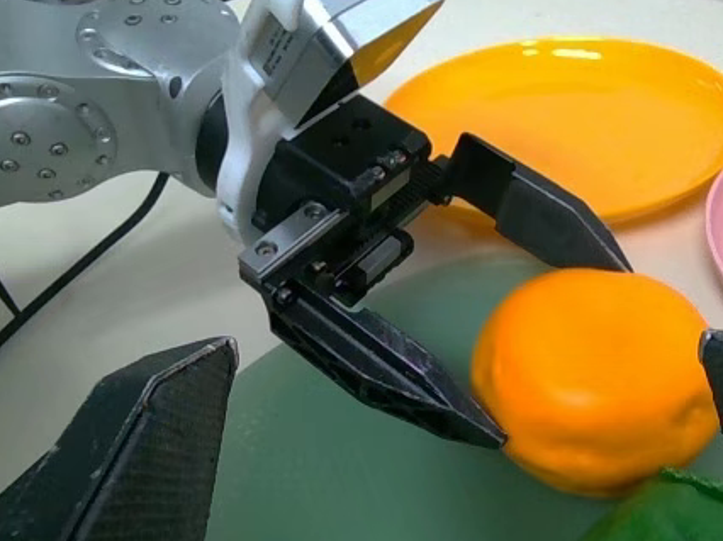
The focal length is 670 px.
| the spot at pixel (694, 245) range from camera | 28cm. |
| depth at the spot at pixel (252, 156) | 20cm. |
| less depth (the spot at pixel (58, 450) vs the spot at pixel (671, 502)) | The spot at pixel (58, 450). |
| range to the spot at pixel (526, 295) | 19cm. |
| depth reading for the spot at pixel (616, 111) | 38cm. |
